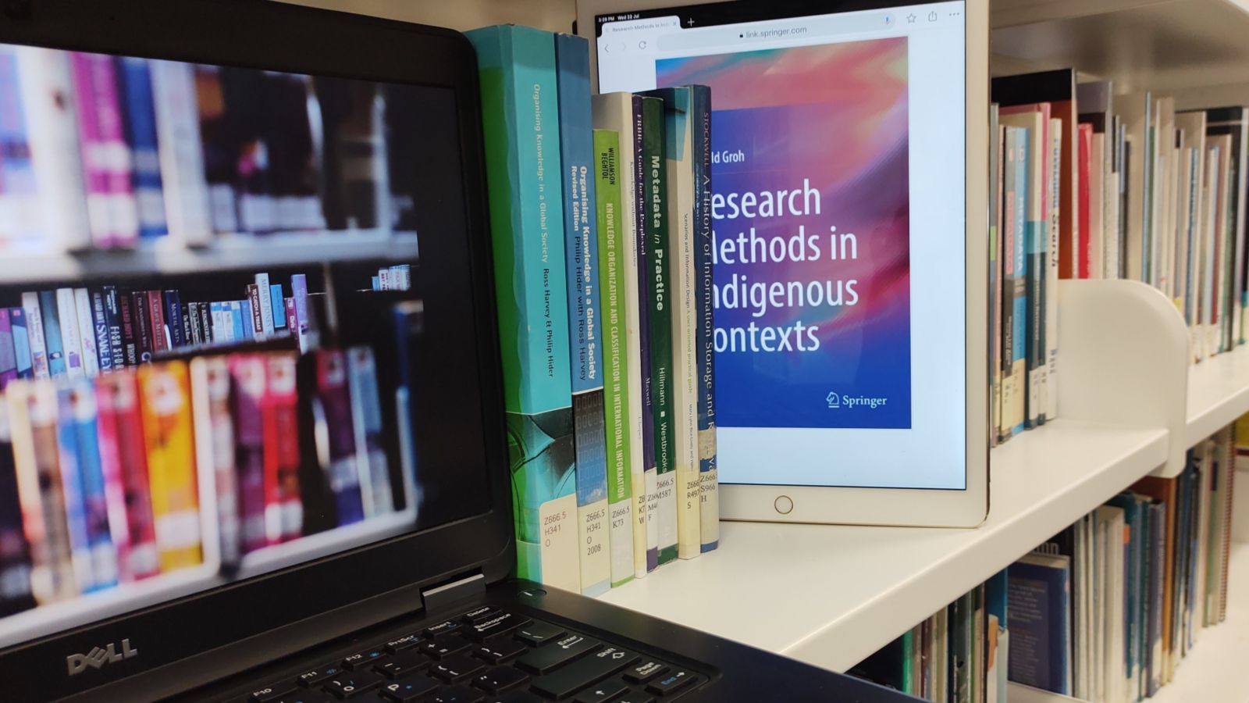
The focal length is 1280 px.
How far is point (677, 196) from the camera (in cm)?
58.4
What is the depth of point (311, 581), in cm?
47.5
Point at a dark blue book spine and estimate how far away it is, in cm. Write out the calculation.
Location: (645, 320)
Edge pixels: (637, 99), (652, 568)
Span in the image = sqrt((652 - 637)^2 + (568 - 99)^2) = 469 px
Actual span: about 21.3 cm
Depth = focal length * actual span / span in the image = 1280 * 21.3 / 469 = 58.1 cm
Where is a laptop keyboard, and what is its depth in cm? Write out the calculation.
Location: (490, 665)
Edge pixels: (243, 699), (703, 677)
Span in the image = sqrt((703 - 243)^2 + (699 - 677)^2) = 461 px
Actual span: about 16.4 cm
Depth = focal length * actual span / span in the image = 1280 * 16.4 / 461 = 45.5 cm
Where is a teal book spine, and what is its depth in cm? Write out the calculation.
Location: (532, 290)
Edge pixels: (507, 25), (557, 586)
Span in the image = sqrt((557 - 507)^2 + (586 - 25)^2) = 563 px
Actual span: about 23.4 cm
Depth = focal length * actual span / span in the image = 1280 * 23.4 / 563 = 53.2 cm
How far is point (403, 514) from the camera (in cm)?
50.5
